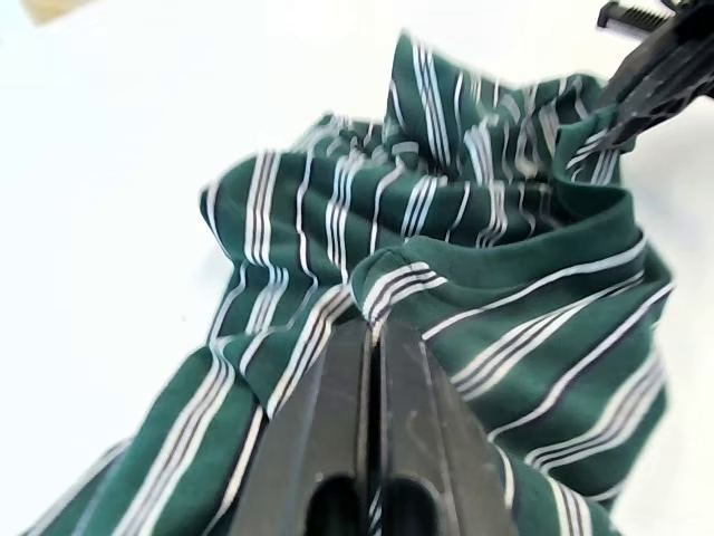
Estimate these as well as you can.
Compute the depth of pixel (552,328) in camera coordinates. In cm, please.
~11.3 cm.
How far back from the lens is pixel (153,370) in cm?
~14.0 cm.
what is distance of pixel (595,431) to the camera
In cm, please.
~10.3 cm.
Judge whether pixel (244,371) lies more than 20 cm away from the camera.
No.
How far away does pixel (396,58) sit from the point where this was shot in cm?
~17.2 cm.
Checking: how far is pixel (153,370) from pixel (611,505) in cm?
~17.2 cm.
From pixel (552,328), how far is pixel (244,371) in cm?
~10.0 cm.
